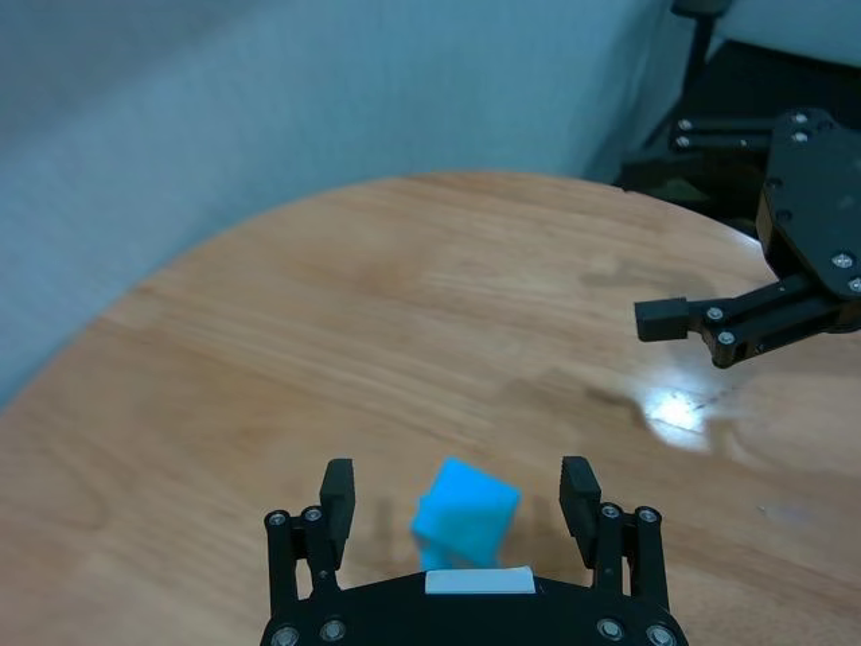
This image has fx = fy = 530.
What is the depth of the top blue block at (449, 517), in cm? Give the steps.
True span ≈ 3.1 cm
Opposite edges: (417, 507), (504, 535)
Apparent span = √((504 − 417)² + (535 − 507)²) = 91 px
Depth = focal length × true span ÷ apparent span = 530 × 3.1 ÷ 91 = 18.1 cm
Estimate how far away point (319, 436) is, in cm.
30.1
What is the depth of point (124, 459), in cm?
30.2
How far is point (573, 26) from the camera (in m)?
0.775
